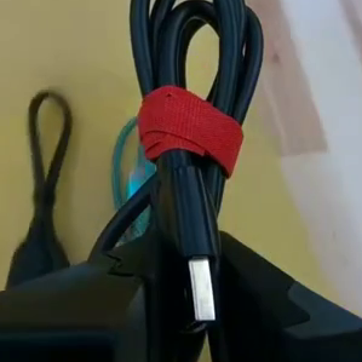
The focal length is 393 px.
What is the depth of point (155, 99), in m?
0.10
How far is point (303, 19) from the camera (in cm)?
22.2
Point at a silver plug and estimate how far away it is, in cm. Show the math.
Location: (200, 291)
Edges: (198, 260), (205, 321)
Size in pixels = √((205 - 198)² + (321 - 260)²) = 61 px
Actual size ≈ 1.3 cm
Distance from the camera = focal length × actual size / size in pixels = 393 × 1.3 / 61 = 8.4 cm
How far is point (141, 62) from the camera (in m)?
0.11
